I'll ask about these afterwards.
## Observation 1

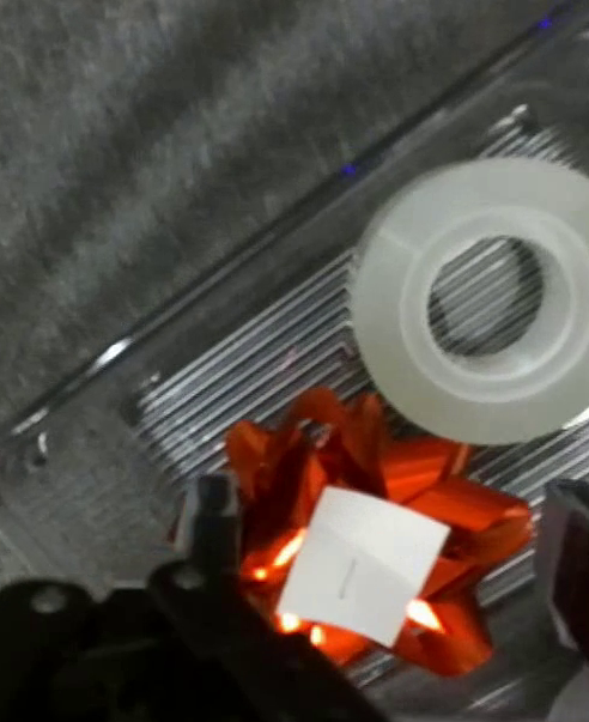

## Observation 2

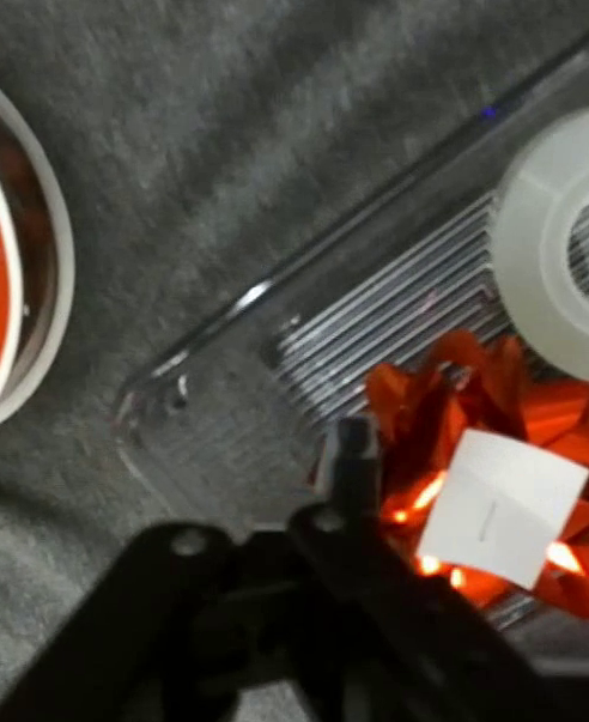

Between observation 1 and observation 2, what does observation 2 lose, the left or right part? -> right
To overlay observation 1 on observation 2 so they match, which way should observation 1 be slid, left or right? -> right
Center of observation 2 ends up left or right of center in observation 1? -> left
